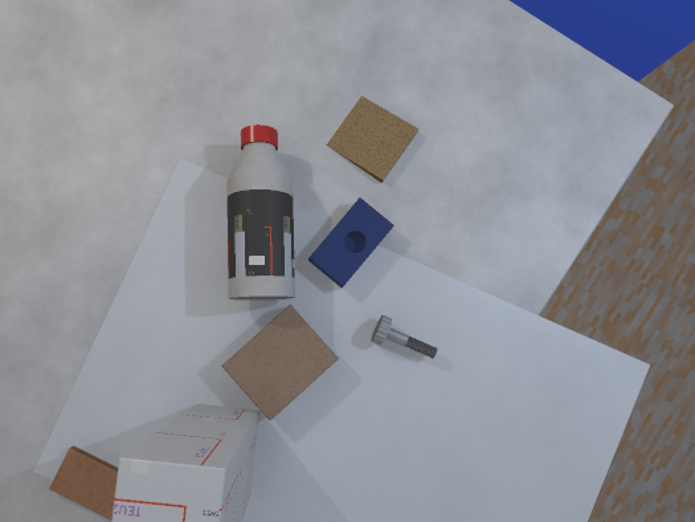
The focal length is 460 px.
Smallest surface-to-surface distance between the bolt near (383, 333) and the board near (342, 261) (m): 0.040
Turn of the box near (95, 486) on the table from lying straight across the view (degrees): 25
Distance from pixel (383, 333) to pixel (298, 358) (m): 0.070
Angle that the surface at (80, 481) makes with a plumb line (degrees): 90
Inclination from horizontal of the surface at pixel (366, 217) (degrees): 0
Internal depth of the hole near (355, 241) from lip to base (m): 0.010
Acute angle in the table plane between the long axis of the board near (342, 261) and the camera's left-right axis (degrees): 51
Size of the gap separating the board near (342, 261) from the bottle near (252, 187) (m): 0.013
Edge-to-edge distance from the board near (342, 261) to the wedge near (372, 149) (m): 0.026
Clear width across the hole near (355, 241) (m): 0.018
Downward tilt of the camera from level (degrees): 81
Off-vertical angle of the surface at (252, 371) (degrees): 90
